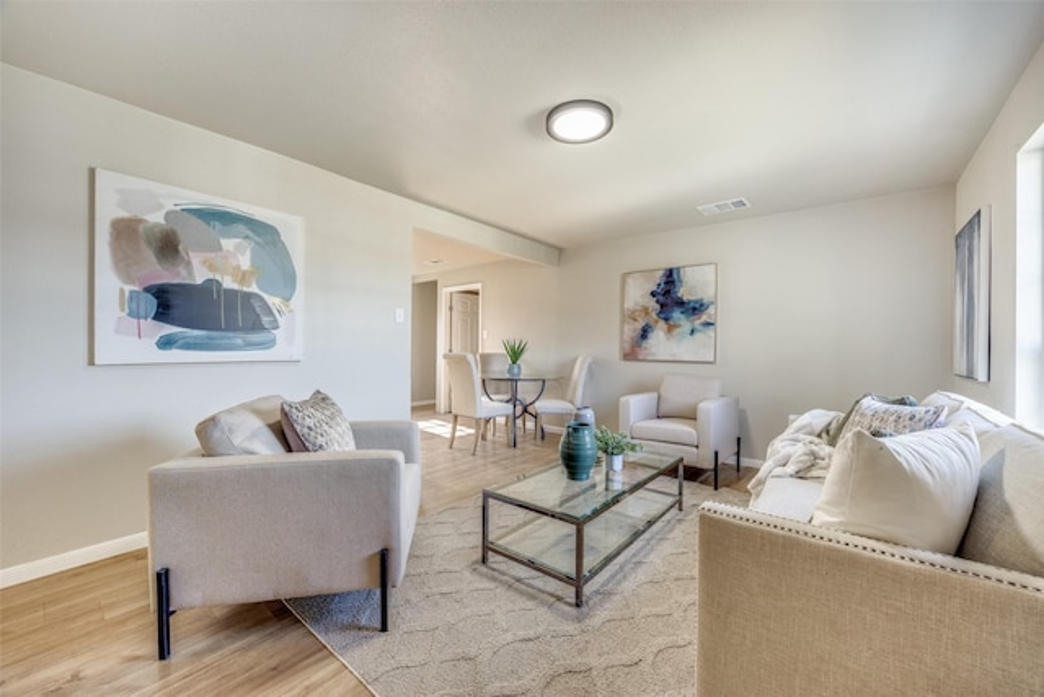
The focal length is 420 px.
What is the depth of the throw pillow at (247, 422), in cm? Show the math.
Endpoints: (195, 434), (281, 424)
True size ≈ 33.0 cm
Size in the image = √((281 − 195)² + (434 − 424)²) = 87 px
Distance from the camera = focal length × true size / size in the image = 420 × 33.0 / 87 = 159.3 cm
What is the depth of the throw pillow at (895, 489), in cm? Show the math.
Endpoints: (821, 490), (977, 490)
True size ≈ 34.3 cm
Size in the image = 977 − 821 = 156 px
Distance from the camera = focal length × true size / size in the image = 420 × 34.3 / 156 = 92.3 cm
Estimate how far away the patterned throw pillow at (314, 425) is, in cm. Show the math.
Endpoints: (280, 421), (349, 421)
True size ≈ 28.2 cm
Size in the image = 349 − 280 = 69 px
Distance from the camera = focal length × true size / size in the image = 420 × 28.2 / 69 = 171.7 cm
